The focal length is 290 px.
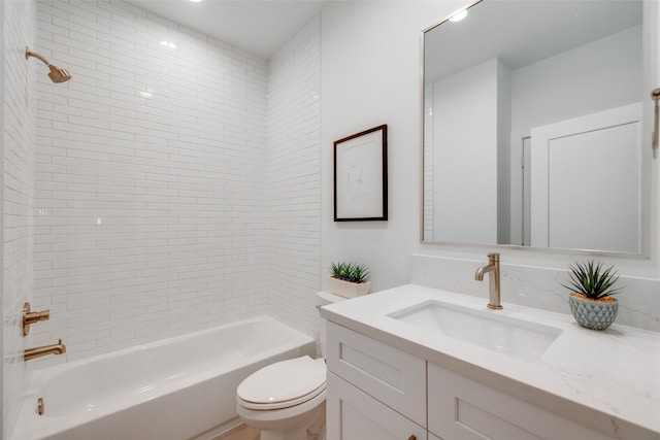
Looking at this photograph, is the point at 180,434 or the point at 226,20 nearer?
the point at 180,434

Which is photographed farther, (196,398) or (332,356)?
(196,398)

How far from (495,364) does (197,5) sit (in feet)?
8.83

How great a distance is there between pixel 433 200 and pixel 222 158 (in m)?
1.85

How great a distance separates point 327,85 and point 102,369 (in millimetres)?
2476

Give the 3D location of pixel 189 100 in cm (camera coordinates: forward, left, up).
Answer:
(233, 114, 97)

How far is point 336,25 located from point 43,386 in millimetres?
2879

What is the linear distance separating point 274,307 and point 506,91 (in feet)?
7.70

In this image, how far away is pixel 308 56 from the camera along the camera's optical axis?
7.48 ft

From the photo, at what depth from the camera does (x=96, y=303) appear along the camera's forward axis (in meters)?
1.95

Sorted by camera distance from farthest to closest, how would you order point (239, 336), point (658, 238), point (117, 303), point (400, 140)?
1. point (239, 336)
2. point (117, 303)
3. point (400, 140)
4. point (658, 238)

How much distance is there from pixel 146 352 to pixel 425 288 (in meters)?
2.01

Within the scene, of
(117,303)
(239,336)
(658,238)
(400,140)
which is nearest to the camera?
(658,238)

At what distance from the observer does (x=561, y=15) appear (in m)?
1.06

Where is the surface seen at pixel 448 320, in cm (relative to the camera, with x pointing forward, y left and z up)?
(118, -48, -41)

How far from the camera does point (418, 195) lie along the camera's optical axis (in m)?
1.50

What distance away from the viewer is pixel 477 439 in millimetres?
669

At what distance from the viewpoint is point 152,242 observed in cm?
217

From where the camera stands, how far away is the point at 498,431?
2.09 ft

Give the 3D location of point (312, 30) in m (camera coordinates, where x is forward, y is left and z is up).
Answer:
(2.23, 0.13, 1.47)

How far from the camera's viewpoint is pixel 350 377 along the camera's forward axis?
0.99 metres

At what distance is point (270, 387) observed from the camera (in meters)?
1.47

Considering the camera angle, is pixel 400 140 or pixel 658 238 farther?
pixel 400 140
